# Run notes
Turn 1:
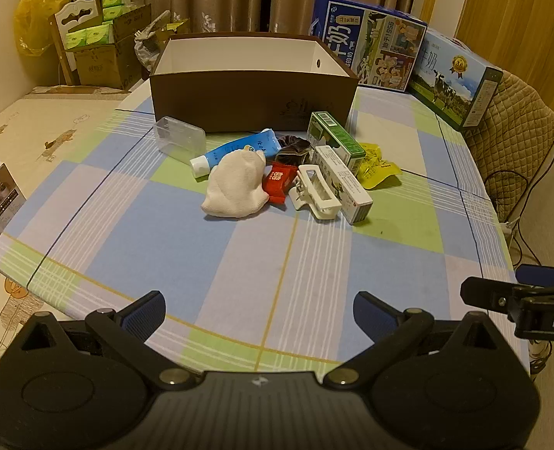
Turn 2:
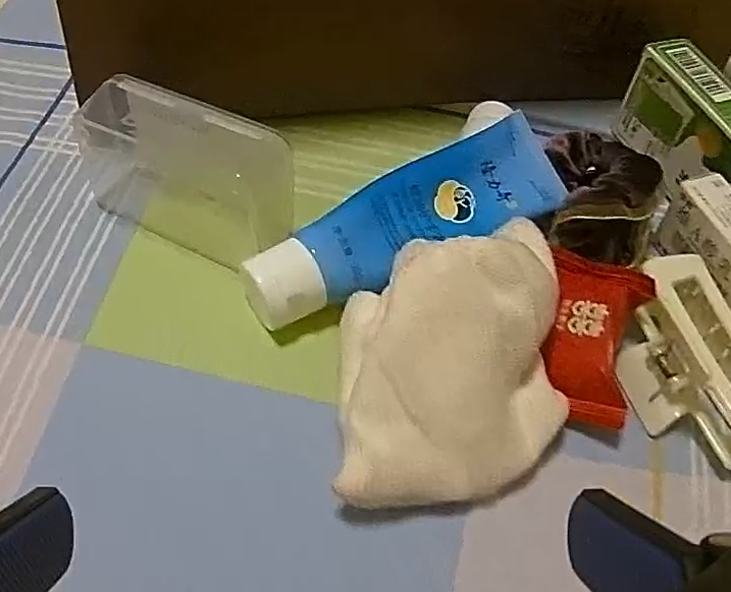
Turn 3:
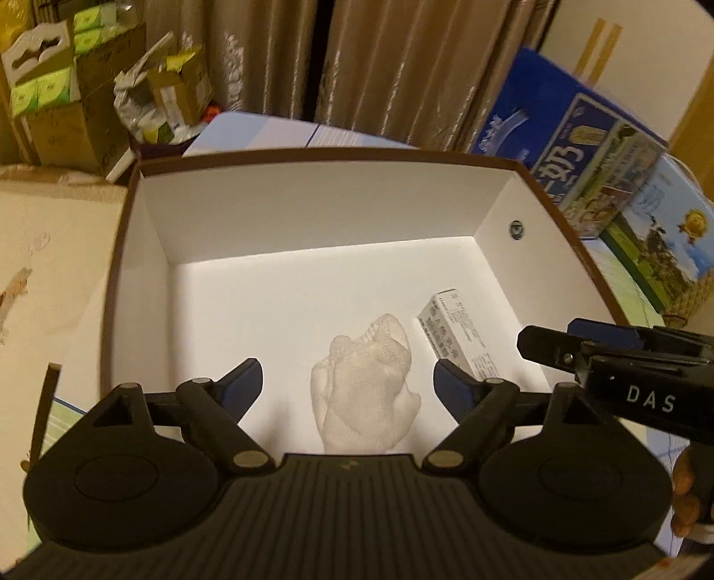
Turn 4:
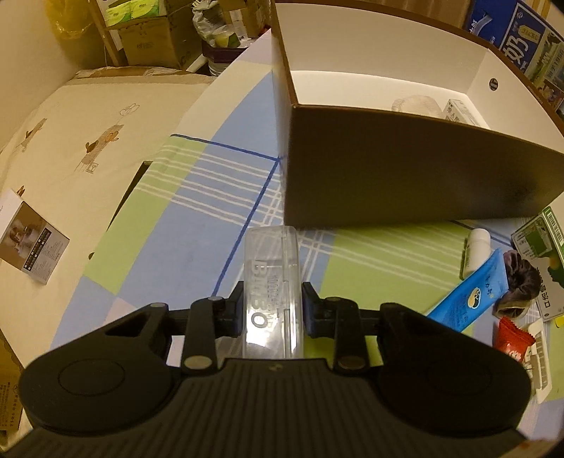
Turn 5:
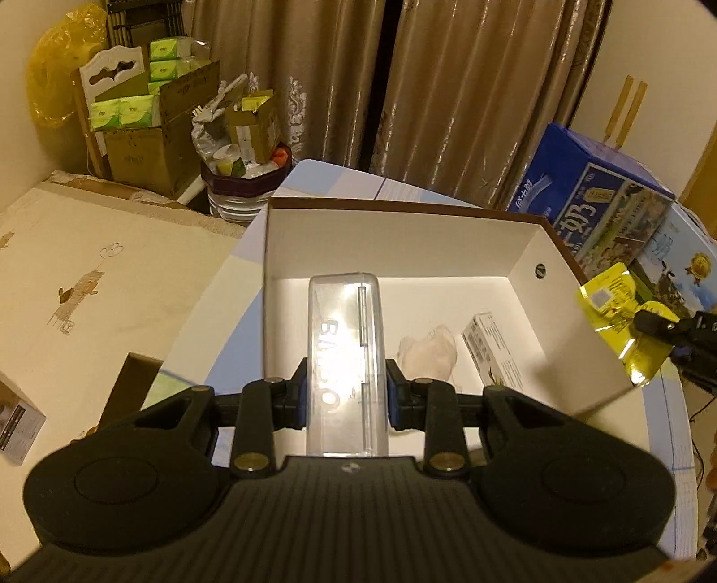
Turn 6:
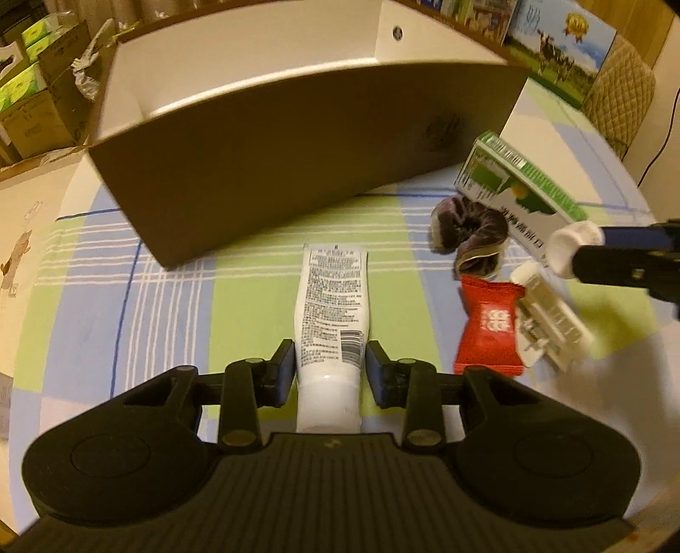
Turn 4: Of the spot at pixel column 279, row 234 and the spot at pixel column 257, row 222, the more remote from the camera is the spot at pixel column 257, row 222.
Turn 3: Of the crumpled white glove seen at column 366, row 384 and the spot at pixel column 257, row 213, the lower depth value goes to the crumpled white glove seen at column 366, row 384.
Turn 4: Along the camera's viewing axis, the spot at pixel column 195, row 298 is 18.3cm out.
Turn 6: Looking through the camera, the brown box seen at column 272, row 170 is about 18.7cm away.
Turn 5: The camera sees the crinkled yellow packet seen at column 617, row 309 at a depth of 22.0cm.
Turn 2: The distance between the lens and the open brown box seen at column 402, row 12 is 31.2cm.
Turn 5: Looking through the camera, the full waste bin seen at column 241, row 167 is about 92.2cm away.
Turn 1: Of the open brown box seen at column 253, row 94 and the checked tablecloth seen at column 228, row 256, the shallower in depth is the checked tablecloth.
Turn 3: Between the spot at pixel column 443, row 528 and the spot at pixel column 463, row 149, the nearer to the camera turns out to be the spot at pixel column 443, row 528.
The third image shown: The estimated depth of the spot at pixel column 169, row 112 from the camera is 71.8cm.
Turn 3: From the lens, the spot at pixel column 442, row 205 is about 31.4cm away.
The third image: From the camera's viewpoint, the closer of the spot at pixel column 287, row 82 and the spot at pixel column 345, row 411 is the spot at pixel column 345, row 411.
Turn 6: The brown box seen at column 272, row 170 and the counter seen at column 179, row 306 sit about 11.2cm from each other.
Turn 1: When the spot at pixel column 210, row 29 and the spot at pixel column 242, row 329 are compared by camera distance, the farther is the spot at pixel column 210, row 29.
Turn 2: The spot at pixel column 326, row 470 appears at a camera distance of 25.2cm.
